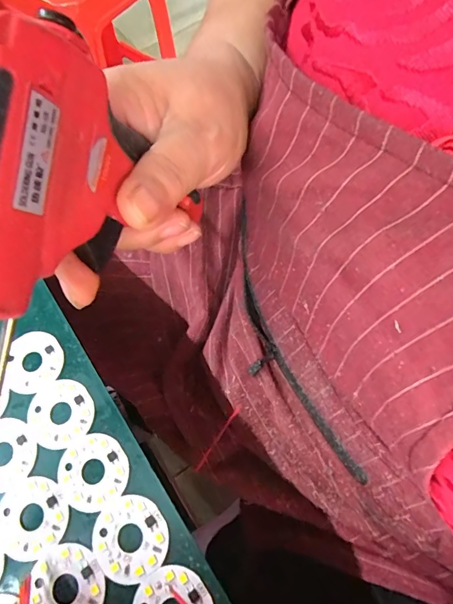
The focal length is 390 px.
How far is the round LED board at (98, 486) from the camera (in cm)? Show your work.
Opposite edges: (93, 433), (93, 513)
True span ≈ 3.5 cm
Span in pixels = 513 − 433 = 80 px
Depth = focal length × true span / span in pixels = 390 × 3.5 / 80 = 17.1 cm
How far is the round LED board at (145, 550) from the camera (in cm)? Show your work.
Opposite edges: (130, 494), (130, 585)
True span ≈ 3.8 cm
Span in pixels = 585 − 494 = 91 px
Depth = focal length × true span / span in pixels = 390 × 3.8 / 91 = 16.3 cm
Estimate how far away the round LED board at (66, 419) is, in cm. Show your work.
Opposite edges: (61, 379), (60, 449)
True span ≈ 3.3 cm
Span in pixels = √((61 − 60)² + (449 − 379)²) = 70 px
Depth = focal length × true span / span in pixels = 390 × 3.3 / 70 = 18.4 cm
